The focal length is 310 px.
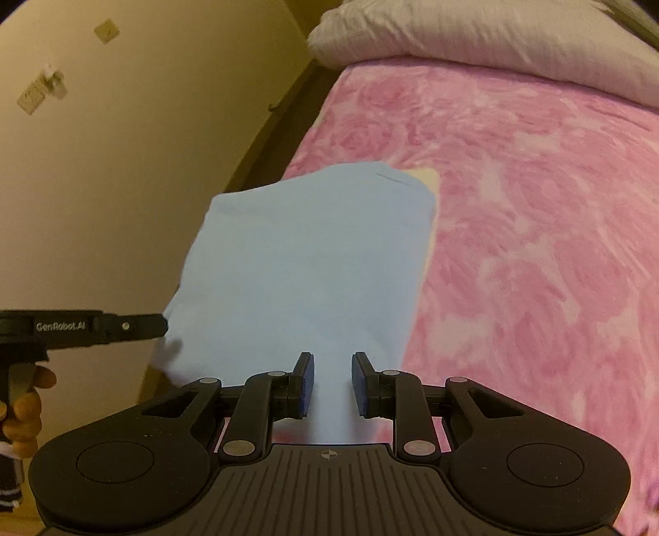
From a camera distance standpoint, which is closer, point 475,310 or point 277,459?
point 277,459

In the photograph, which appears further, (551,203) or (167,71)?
(167,71)

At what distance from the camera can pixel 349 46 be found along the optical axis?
508 mm

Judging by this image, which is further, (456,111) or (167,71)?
(167,71)

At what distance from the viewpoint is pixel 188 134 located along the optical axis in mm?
1012

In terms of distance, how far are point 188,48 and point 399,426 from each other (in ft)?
4.68

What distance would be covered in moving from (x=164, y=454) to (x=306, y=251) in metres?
0.23

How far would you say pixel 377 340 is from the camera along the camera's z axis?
0.22m

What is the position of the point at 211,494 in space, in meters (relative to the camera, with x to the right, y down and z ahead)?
(-0.022, 0.037, 0.043)

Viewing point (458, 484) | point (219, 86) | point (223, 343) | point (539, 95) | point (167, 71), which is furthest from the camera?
point (219, 86)

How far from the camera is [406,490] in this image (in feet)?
0.15

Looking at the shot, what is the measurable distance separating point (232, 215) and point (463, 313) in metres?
0.27

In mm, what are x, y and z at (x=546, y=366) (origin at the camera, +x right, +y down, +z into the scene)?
(210, 77, 238)

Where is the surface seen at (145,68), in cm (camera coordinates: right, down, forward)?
(-68.0, -80.1, 74.5)

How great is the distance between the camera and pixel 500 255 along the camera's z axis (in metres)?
0.30

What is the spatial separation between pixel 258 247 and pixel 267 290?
0.05 metres

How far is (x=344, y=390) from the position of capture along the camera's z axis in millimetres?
181

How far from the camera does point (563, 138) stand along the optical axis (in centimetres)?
32.2

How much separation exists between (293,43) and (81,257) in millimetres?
1668

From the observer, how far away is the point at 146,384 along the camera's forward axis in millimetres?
957

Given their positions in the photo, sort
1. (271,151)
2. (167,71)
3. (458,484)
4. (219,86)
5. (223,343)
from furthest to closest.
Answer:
(271,151) → (219,86) → (167,71) → (223,343) → (458,484)

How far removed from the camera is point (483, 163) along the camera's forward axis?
357 millimetres

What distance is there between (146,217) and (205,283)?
0.89m
